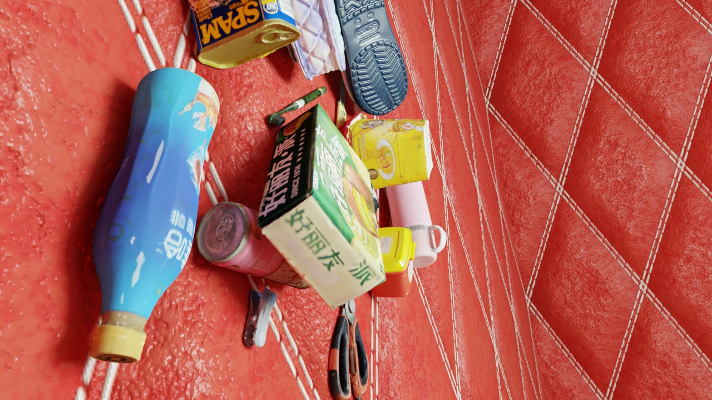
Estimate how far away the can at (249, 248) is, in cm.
49.9
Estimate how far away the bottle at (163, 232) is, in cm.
36.8
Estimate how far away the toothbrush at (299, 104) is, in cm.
67.3
